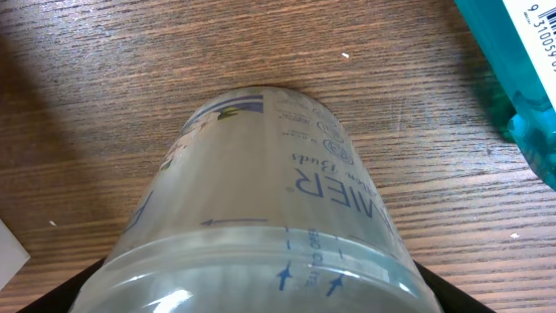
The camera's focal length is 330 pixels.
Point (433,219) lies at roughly 5.8in from the camera.
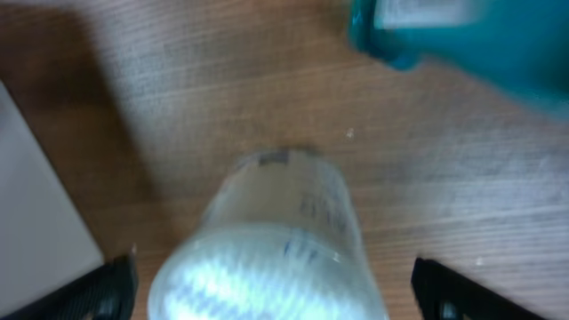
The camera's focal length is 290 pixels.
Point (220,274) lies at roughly 3.1in from the camera.
